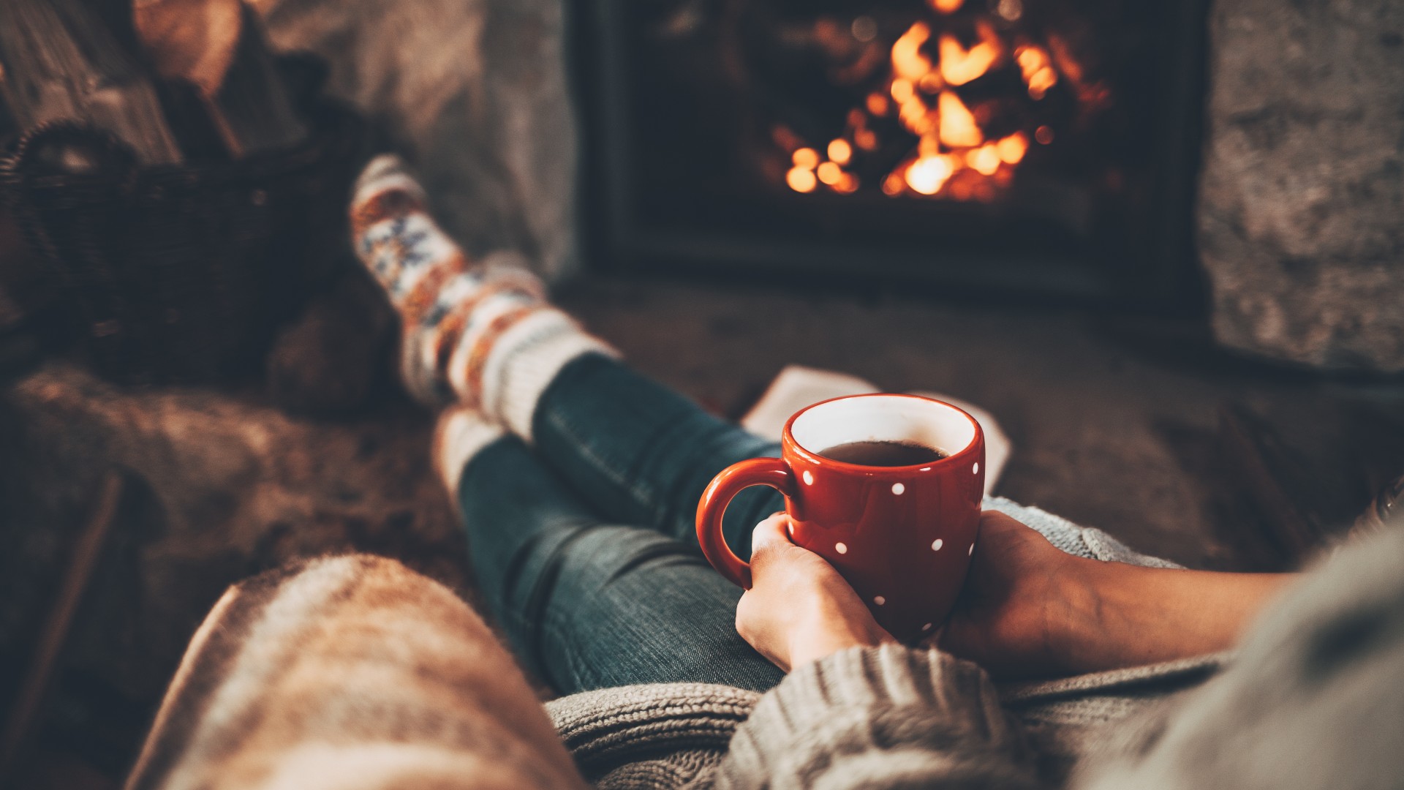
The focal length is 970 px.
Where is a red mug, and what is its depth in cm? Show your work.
Location: (869, 503)
Edge pixels: (715, 478), (979, 523)
Span in the image = sqrt((979 - 715)^2 + (523 - 478)^2) = 268 px
True span: about 11.3 cm
Distance = focal length * true span / span in the image = 970 * 11.3 / 268 = 40.9 cm
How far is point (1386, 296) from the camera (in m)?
0.916
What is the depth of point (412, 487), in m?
0.920
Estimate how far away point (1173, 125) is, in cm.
103.3
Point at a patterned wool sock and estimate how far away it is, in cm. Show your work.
Location: (461, 305)
Edge pixels: (357, 181), (540, 395)
Span in the image = sqrt((540 - 357)^2 + (395 - 181)^2) = 282 px
True span: about 23.7 cm
Distance = focal length * true span / span in the image = 970 * 23.7 / 282 = 81.5 cm
